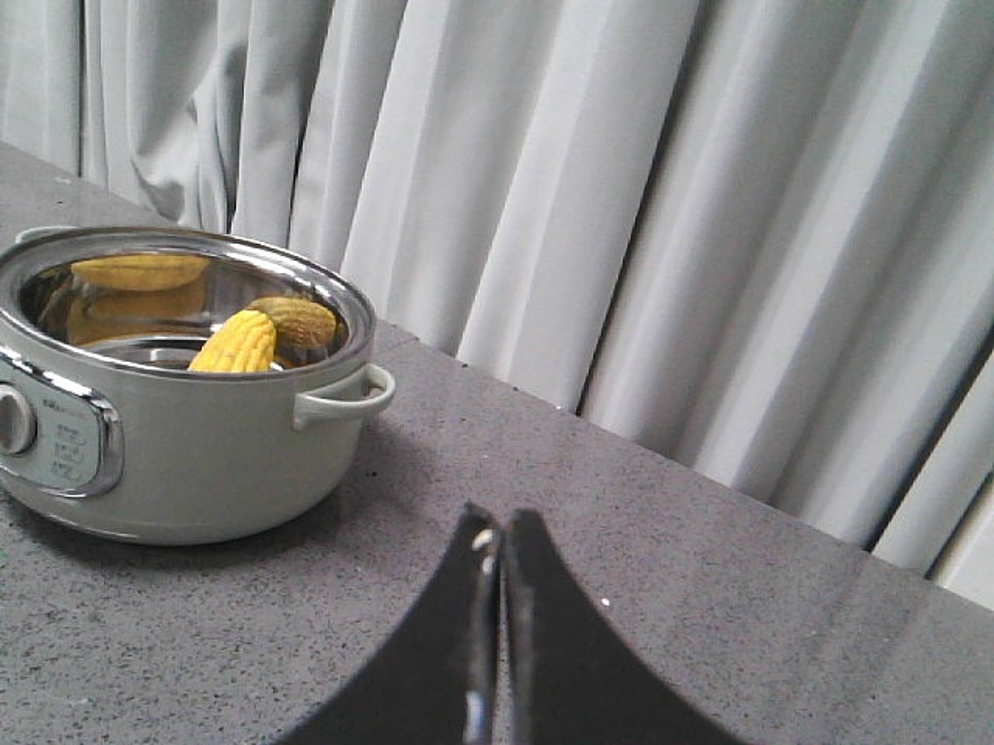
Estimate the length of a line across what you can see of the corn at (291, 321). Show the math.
Actual size ≈ 3.7 cm
Endpoints: (288, 345), (294, 298)
Size in pixels = √((294 - 288)² + (345 - 298)²) = 47 px
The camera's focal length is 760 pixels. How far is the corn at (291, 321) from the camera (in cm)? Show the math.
Depth = focal length · actual size / size in pixels = 760 · 3.7 / 47 = 59.8 cm
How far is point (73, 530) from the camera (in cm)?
47.2
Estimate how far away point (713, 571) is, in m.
0.612
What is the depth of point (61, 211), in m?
0.921
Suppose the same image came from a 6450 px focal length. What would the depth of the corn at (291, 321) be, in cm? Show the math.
Depth = focal length · actual size / size in pixels = 6450 · 3.7 / 47 = 507.8 cm
